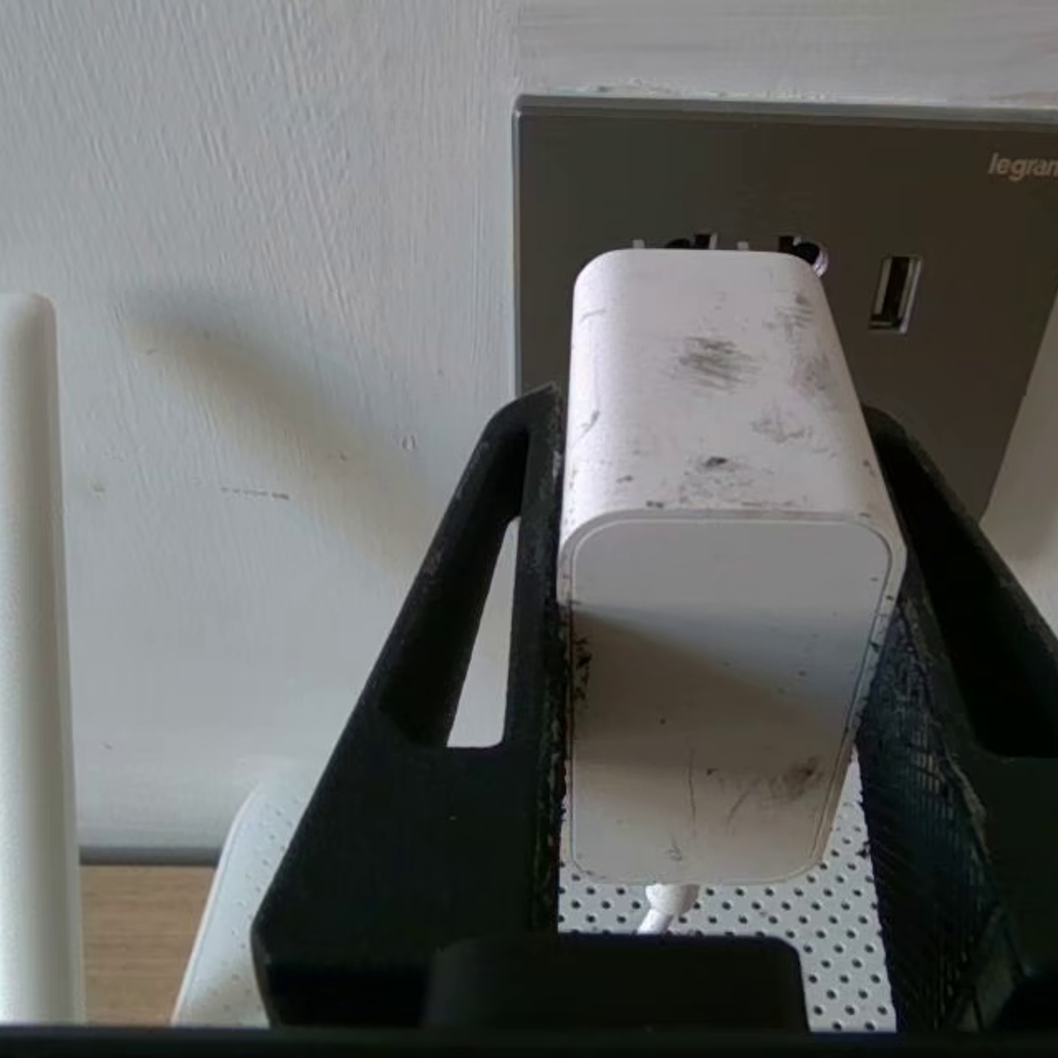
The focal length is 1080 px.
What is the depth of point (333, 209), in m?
0.166
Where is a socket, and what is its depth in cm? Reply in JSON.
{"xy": [984, 297], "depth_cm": 16.8}
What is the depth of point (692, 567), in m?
0.095
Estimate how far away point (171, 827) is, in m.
0.263
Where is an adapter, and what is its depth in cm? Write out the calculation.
Pixel: (722, 563)
Edges: (558, 580), (901, 580)
Size in pixels = 901 - 558 = 343 px
Physical size ≈ 3.1 cm
Depth = focal length × physical size / size in pixels = 1080 × 3.1 / 343 = 9.8 cm
